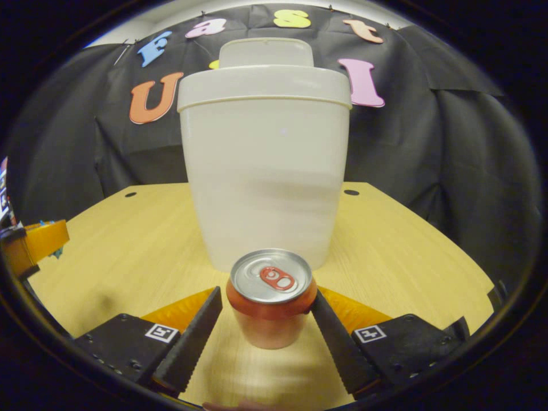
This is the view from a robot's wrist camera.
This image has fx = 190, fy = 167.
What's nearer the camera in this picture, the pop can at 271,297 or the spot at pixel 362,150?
The pop can at 271,297

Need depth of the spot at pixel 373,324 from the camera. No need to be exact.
75 mm

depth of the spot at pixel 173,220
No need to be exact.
375 mm

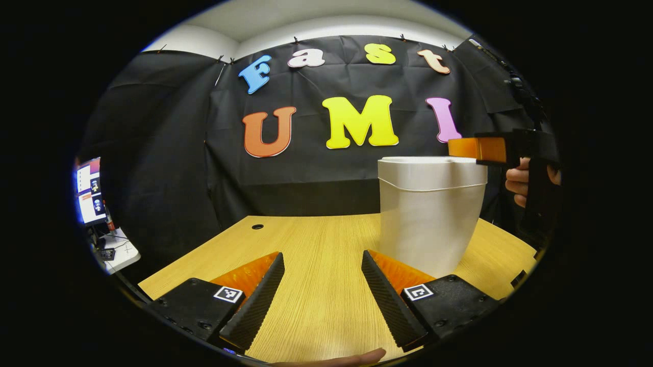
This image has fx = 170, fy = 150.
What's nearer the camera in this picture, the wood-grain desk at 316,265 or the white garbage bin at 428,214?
The white garbage bin

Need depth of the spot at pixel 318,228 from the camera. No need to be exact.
629 mm

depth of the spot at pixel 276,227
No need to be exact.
652 mm

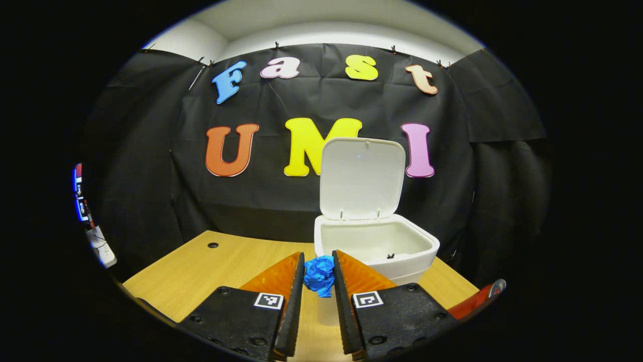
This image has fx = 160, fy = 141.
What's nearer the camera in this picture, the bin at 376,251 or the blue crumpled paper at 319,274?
The blue crumpled paper

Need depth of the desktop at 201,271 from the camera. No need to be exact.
370 mm

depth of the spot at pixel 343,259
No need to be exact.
126 mm

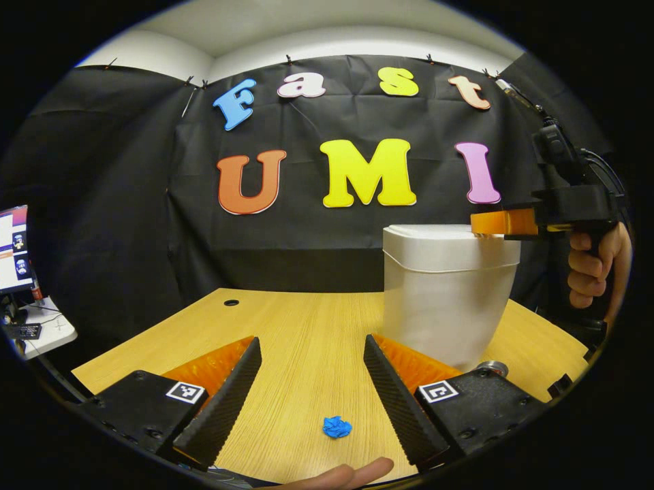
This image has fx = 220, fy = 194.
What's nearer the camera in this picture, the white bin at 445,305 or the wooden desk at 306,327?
The white bin

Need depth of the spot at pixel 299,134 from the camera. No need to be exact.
856 mm

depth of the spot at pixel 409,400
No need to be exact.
64 mm

